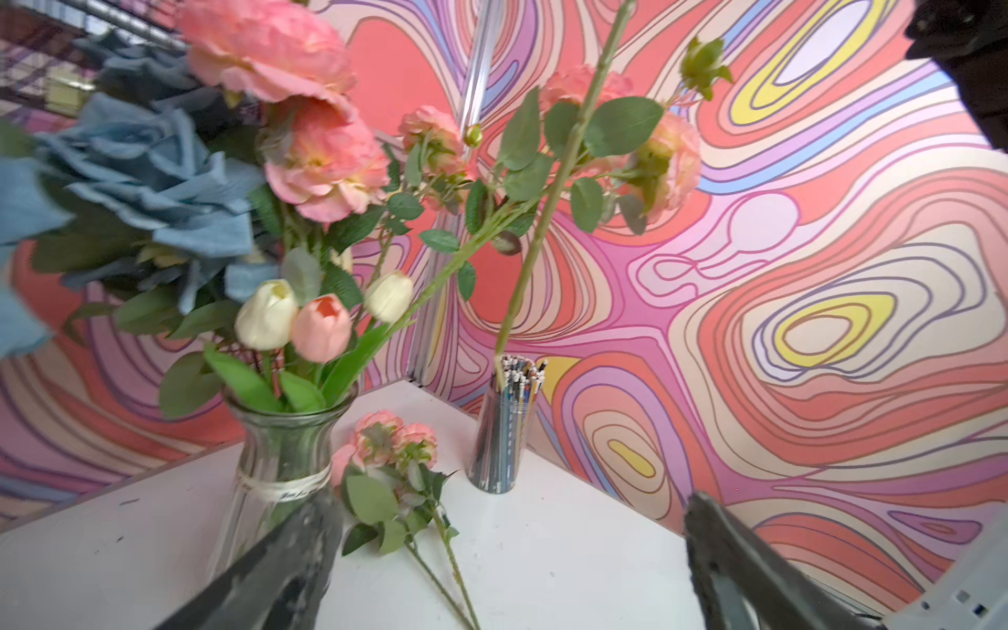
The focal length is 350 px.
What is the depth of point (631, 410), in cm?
66.8
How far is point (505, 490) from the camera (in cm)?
55.5
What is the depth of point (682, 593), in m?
0.470
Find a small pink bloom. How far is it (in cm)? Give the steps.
Pixel: (320, 331)
Edge pixels: (296, 349), (347, 311)
Apparent span = √((347 − 296)² + (349 − 311)²) = 64 px
Actual span ≈ 4.0 cm
Distance from the camera = focal length × actual span / apparent span = 350 × 4.0 / 64 = 21.9 cm
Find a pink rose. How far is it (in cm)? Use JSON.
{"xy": [264, 49], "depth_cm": 15.4}
